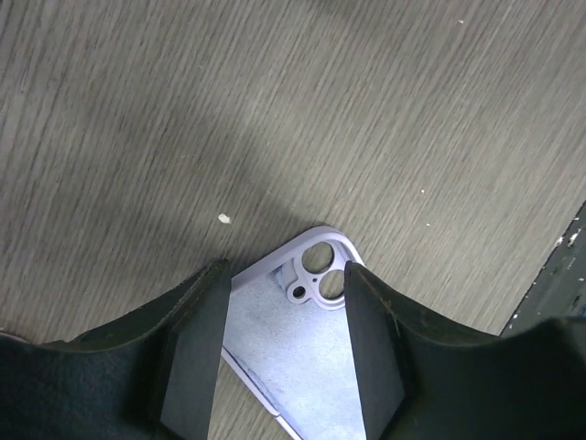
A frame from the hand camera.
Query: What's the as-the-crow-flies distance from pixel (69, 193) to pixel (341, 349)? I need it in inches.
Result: 6 in.
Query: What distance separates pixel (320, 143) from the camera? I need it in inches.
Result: 6 in.
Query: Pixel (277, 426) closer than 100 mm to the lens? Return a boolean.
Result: False
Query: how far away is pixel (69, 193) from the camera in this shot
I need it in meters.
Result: 0.13 m.
